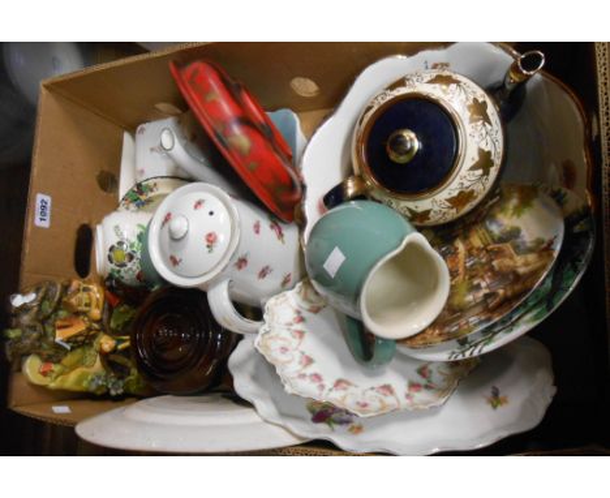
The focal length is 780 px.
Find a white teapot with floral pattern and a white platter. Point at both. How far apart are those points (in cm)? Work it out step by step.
White teapot with floral pattern: pixel (223, 250), depth ≈ 73.1 cm
White platter: pixel (422, 432), depth ≈ 77.1 cm
Gap across the image ≈ 26.4 cm
Depth gap = 77.1 - 73.1 = 4.0 cm
Distance = √(gap across the image² + depth gap²) = √(26.4² + 4.0²) = 26.7 cm
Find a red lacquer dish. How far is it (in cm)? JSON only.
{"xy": [241, 134], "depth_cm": 75.6}
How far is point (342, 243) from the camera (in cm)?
65.7
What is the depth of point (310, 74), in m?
0.86
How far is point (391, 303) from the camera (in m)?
0.75
